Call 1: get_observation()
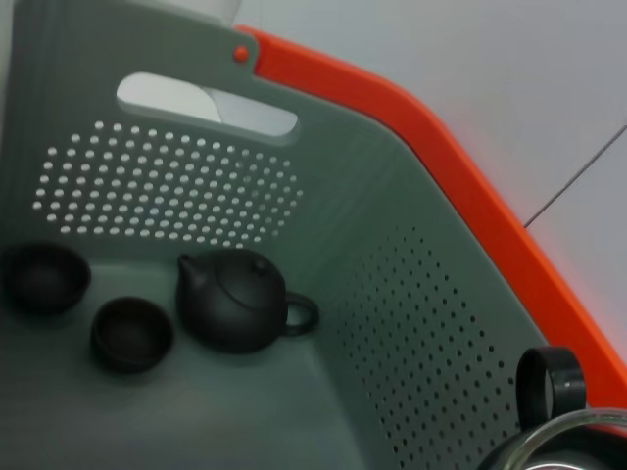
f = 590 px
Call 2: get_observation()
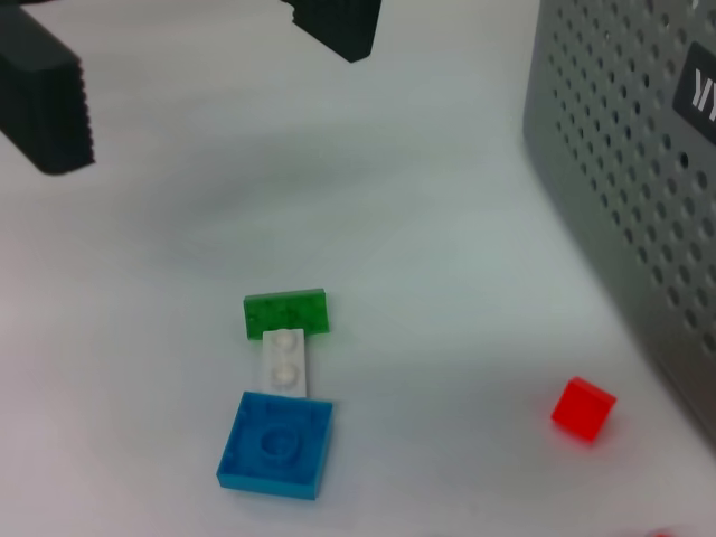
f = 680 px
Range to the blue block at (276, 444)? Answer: The camera is 22.1 cm from the blue block at (276, 444).
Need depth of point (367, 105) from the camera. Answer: 37.9 cm from the camera.
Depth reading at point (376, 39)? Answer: The depth is 43.0 cm.
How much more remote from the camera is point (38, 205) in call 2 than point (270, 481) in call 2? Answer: Something like 11.2 cm.
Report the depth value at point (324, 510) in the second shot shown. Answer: 21.8 cm, roughly.
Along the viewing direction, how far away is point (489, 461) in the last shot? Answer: Roughly 22.9 cm from the viewpoint.
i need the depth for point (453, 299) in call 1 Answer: About 35.7 cm.
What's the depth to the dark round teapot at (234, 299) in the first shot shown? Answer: I'd estimate 39.8 cm.
